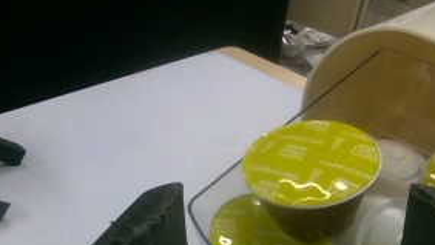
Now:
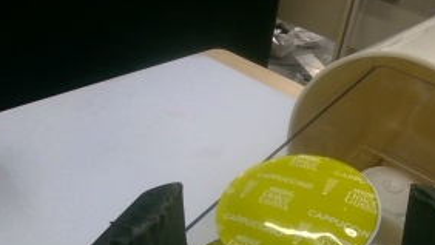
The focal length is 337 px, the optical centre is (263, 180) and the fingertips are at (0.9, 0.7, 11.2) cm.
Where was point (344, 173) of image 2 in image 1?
[351, 133]
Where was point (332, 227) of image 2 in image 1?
[340, 172]
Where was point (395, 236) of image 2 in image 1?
[396, 192]
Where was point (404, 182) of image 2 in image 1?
[406, 152]
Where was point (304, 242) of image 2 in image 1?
[316, 183]
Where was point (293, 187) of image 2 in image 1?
[307, 144]
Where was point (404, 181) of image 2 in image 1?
[407, 150]
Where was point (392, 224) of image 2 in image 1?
[393, 183]
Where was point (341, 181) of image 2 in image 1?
[348, 138]
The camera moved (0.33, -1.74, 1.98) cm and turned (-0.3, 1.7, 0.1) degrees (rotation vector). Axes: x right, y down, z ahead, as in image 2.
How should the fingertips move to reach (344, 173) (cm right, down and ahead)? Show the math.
Match in image 1: (351, 133)
Lens distortion: small
Without the rotation = (351, 133) rotated by (0.3, -1.7, -0.1) degrees = (340, 131)
Parallax in y = 131 - 173 = -42 px
Pixels from centre = 131 - 180 = -49 px
Depth = (focal length * move down - pixels from centre * move ahead) / parallax = (337 * (-1.74) - (-49) * 1.98) / (-42) = (-586.38 - (-97.02)) / (-42) = -489.36 / (-42) = 11.7 cm
Right of the camera = (x - centre x) * depth / focal length = (344 - 263) * 11.7 / 337 = 2.8 cm
Down from the camera = (y - centre y) * depth / focal length = (173 - 180) * 11.7 / 337 = -0.2 cm
Offset = (right, down, depth) - fingertips = (2.8, -0.2, 11.7) - (0.9, 0.7, 11.2) = (1.9, -0.9, 0.5) cm
Between the fingers? maybe
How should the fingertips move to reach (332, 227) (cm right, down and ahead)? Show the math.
Match in image 1: (340, 172)
Lens distortion: small
Without the rotation = (340, 172) rotated by (0.3, -1.7, -0.1) degrees = (330, 170)
Parallax in y = 170 - 227 = -57 px
Pixels from centre = 170 - 180 = -10 px
Depth = (focal length * move down - pixels from centre * move ahead) / parallax = (337 * (-1.74) - (-10) * 1.98) / (-57) = (-586.38 - (-19.8)) / (-57) = -566.58 / (-57) = 9.9 cm
Right of the camera = (x - centre x) * depth / focal length = (332 - 263) * 9.9 / 337 = 2.0 cm
Down from the camera = (y - centre y) * depth / focal length = (227 - 180) * 9.9 / 337 = 1.4 cm
Offset = (right, down, depth) - fingertips = (2.0, 1.4, 9.9) - (0.9, 0.7, 11.2) = (1.1, 0.7, -1.3) cm
Between the fingers? yes
